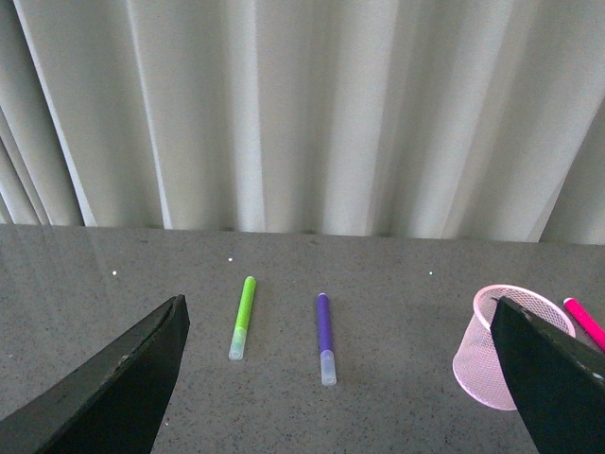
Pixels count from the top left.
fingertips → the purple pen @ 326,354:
13.5 inches
